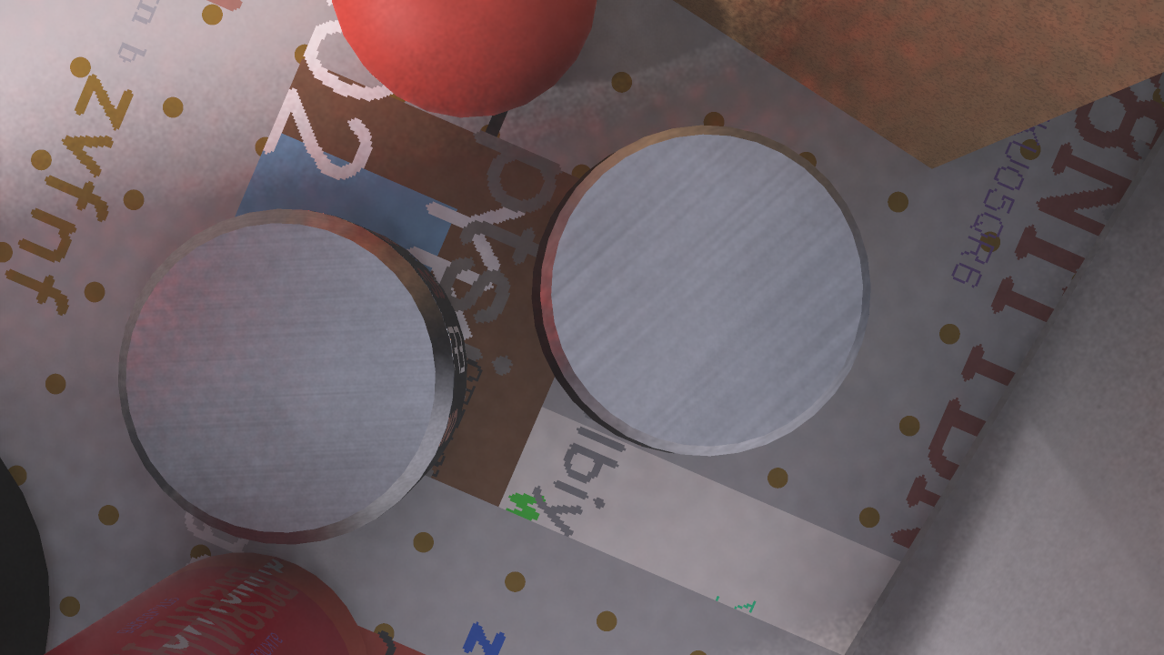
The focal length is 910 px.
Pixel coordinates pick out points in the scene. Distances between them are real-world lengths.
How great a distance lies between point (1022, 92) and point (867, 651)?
0.146 meters

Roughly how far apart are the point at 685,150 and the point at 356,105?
135 millimetres

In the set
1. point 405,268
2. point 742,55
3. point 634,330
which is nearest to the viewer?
point 634,330

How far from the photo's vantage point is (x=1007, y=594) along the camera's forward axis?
179 mm

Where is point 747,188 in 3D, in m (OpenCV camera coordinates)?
(0.029, -0.024, 0.157)

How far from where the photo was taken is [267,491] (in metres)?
0.226

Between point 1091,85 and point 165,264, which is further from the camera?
point 165,264

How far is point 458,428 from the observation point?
26.0 centimetres

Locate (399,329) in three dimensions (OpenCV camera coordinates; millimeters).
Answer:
(-45, 1, 225)

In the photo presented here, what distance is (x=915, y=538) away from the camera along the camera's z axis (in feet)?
0.849

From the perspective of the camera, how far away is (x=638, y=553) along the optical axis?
26.1cm

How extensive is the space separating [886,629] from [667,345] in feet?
0.420

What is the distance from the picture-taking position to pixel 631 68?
0.259 metres

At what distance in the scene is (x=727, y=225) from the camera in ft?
0.516

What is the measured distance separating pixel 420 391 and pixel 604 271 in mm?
85

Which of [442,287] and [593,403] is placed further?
[442,287]

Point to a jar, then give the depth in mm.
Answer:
(701, 291), 157 mm

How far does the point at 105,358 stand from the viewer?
260 mm
